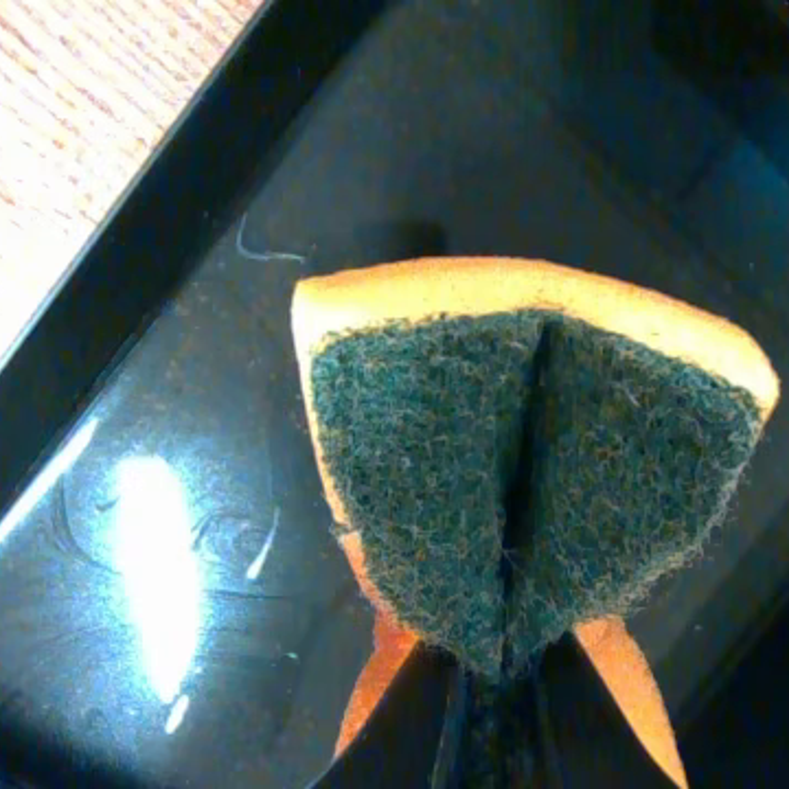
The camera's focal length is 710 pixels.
Query: Could you estimate how far the sponge at 540,404 is from the camera? Answer in a sentence.
Result: That's 80 millimetres.
Query: Could you tell me whether the sponge at 540,404 would fit into a gap 60 millimetres wide? Answer yes or no.
Result: yes
